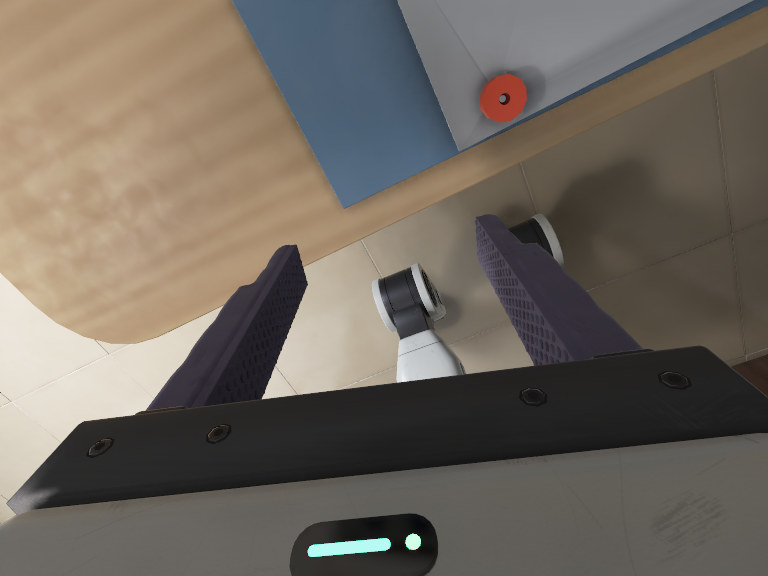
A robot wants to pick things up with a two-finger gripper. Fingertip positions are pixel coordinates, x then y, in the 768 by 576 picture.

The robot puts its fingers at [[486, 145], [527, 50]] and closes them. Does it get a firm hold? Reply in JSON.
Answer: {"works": true}

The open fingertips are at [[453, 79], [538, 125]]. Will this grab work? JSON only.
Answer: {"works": true}

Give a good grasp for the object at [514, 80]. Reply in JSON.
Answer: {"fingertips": [[491, 138], [508, 53]]}

